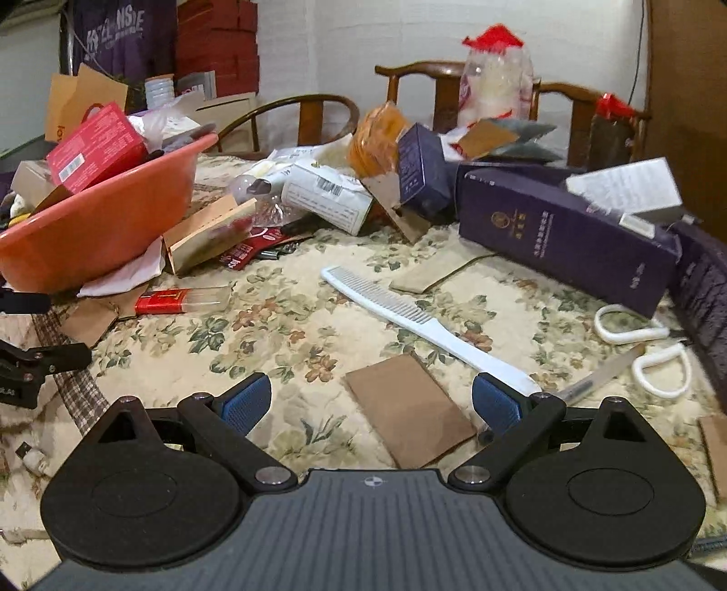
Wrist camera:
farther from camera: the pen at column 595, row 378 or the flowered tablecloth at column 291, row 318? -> The flowered tablecloth.
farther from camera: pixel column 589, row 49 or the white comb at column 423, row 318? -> Pixel column 589, row 49.
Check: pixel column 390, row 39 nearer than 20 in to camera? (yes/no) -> No.
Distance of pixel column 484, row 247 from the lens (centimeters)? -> 28.7 cm.
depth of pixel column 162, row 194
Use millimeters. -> 262 mm.
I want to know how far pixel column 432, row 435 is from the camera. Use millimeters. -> 144 mm.
